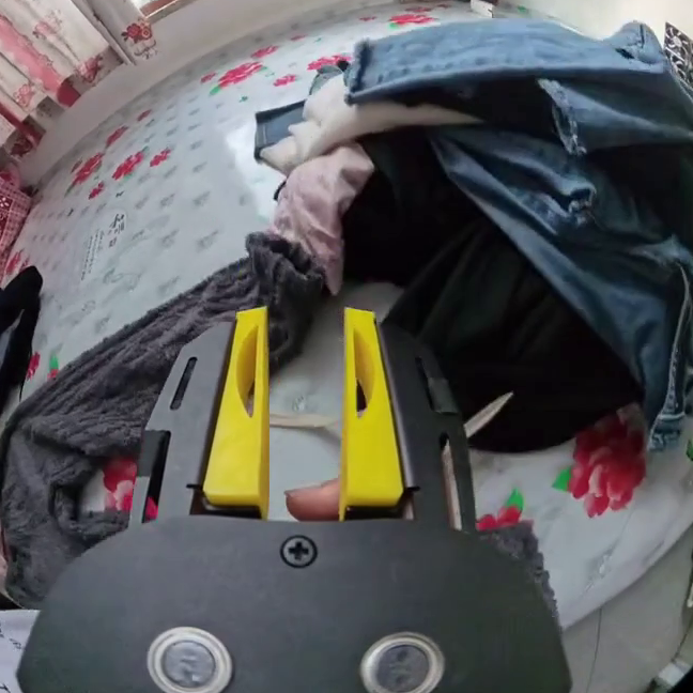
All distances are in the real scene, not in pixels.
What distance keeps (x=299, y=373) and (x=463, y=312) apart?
223 millimetres

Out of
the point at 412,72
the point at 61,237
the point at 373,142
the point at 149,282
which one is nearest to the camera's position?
the point at 412,72

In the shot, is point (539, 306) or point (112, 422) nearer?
point (539, 306)

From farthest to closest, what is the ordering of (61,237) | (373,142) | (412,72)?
(61,237) > (373,142) > (412,72)

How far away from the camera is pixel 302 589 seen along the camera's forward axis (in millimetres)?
43

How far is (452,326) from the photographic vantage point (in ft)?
0.920

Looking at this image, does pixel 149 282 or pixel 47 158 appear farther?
pixel 47 158

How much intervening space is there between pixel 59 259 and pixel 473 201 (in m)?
1.117

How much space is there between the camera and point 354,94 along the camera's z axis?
0.957ft

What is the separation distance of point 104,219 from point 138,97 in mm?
928

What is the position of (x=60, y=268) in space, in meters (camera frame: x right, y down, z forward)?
(-0.868, -0.223, 0.623)

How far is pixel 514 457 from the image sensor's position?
12.80 inches

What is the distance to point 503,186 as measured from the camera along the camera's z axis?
26.0 centimetres

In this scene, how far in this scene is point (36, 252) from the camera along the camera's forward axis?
708 millimetres

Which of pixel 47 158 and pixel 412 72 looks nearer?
pixel 412 72

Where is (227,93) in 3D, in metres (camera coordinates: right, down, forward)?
(-0.378, -0.875, 0.750)

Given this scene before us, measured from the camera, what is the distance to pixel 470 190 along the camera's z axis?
11.36 inches

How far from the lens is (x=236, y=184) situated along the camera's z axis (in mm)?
558

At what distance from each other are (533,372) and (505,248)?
0.125 m

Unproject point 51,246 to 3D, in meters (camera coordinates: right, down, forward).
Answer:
(-1.036, -0.340, 0.687)

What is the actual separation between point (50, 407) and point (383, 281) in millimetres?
712

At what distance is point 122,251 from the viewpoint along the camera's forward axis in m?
0.570

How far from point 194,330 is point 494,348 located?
382 mm
